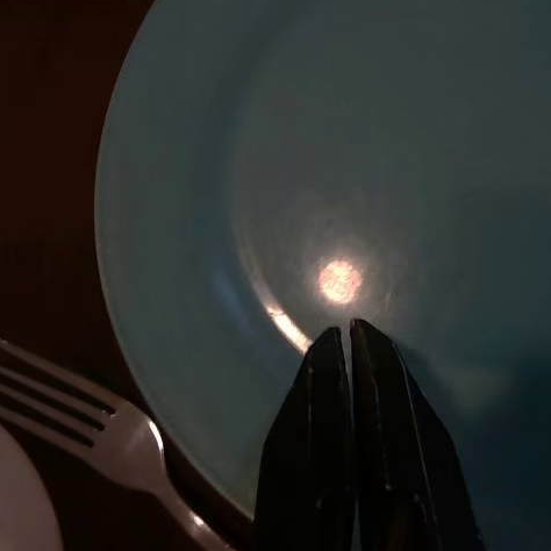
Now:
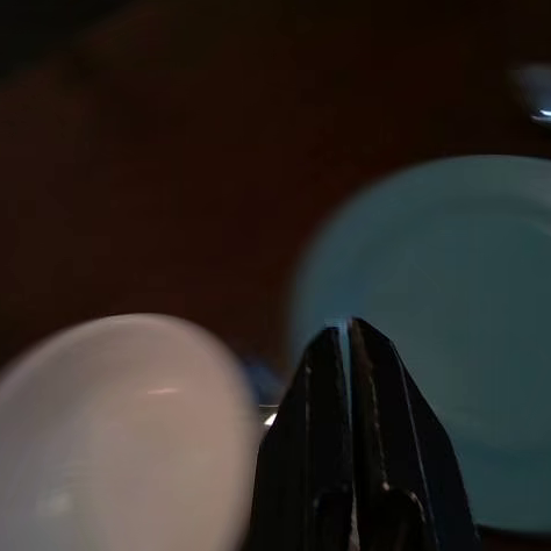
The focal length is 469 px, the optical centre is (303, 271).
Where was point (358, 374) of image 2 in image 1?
on the gripper
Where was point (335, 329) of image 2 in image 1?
on the gripper
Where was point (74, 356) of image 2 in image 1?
out of view
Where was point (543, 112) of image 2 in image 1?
out of view
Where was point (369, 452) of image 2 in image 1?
on the gripper
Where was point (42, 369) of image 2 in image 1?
out of view
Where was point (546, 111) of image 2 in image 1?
out of view
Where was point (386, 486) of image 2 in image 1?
on the gripper
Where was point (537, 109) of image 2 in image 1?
out of view
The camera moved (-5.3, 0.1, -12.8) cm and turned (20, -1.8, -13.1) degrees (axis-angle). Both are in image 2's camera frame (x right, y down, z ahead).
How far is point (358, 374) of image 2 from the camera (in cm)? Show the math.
Same point in image 1: it moves with the camera, so can't triangulate
Depth ≈ 8.2 cm
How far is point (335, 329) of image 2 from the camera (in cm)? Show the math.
Same point in image 1: it moves with the camera, so can't triangulate
Depth ≈ 9.3 cm
